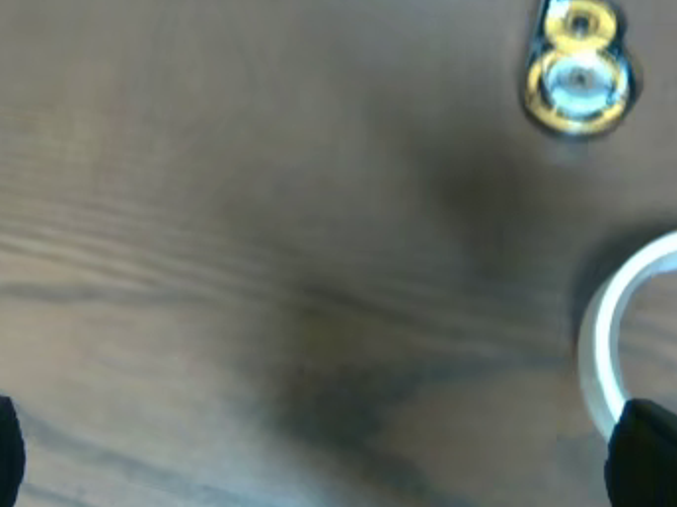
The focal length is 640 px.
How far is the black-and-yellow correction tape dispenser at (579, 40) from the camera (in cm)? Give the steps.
True span ≈ 3.7 cm
Edge pixels: (533, 31), (624, 50)
Span in the image = √((624 − 533)² + (50 − 31)²) = 93 px
Depth = focal length × true span / span in the image = 640 × 3.7 / 93 = 25.5 cm
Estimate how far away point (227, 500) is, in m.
0.233
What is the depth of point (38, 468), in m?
0.245
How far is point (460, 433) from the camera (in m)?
0.231
